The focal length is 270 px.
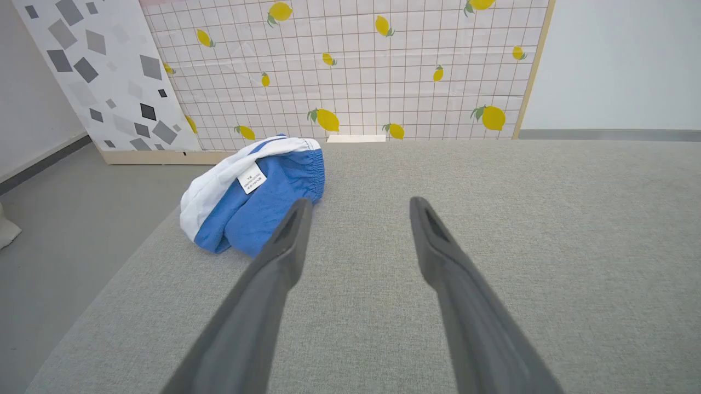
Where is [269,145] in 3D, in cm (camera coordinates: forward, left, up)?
(29.4, 8.7, 4.5)

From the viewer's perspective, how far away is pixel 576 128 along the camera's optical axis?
105.9 cm

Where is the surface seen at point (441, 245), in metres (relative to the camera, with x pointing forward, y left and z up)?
(0.083, -0.029, -0.019)

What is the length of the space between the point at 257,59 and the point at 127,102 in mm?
601

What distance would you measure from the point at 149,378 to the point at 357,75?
881 mm

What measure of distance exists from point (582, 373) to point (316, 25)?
93.3 cm

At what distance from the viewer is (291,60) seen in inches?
34.67

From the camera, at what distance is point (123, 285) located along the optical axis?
28.9cm

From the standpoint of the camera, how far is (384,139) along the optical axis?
0.979 m

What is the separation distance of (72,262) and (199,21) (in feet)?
2.868

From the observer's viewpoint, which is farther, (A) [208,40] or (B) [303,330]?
(A) [208,40]

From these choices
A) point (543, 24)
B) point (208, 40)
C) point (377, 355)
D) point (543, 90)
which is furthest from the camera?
point (543, 90)

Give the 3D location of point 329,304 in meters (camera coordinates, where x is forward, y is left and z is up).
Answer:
(0.238, 0.017, -0.107)

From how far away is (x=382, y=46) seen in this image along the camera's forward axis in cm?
82.8

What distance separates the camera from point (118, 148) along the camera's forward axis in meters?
1.183

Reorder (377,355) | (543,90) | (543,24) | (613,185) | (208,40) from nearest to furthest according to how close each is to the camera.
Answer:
(377,355), (613,185), (543,24), (208,40), (543,90)

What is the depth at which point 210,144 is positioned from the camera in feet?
3.657

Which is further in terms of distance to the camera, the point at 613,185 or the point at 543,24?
the point at 543,24

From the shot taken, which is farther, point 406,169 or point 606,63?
point 606,63

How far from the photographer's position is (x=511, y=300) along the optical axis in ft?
0.735

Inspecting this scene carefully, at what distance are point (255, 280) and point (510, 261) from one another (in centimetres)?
26.1

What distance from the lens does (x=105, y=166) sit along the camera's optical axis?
1.293m

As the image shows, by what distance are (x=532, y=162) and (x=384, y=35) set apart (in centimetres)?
62.0
